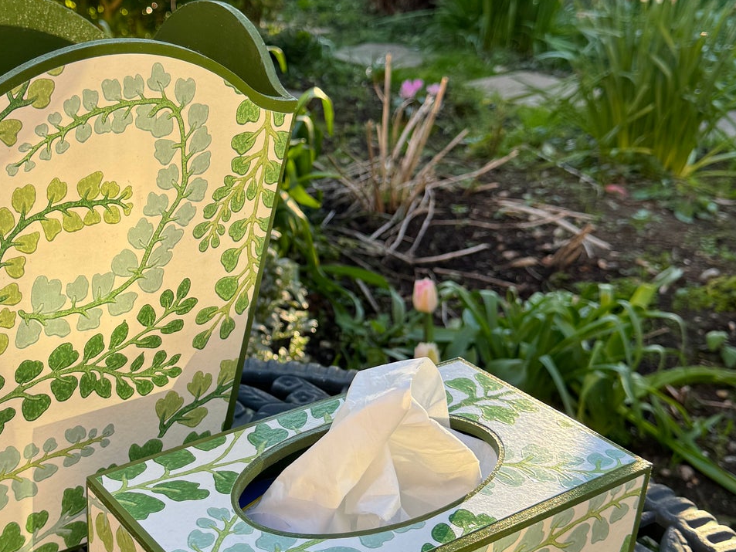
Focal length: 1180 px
Compute the depth of the white tissue paper in camera coordinates. Answer: 56.1 centimetres.
Compute the depth of the clump of grass at (x=404, y=164) in camera coordinates. Answer: 141.2 centimetres.
Compute the depth of the point at (x=73, y=160) in camera coordinates. Answer: 56.4 centimetres.
Compute the depth of the decoupage waste paper bin at (x=42, y=245) in camera coordinates. Answer: 57.2 centimetres.
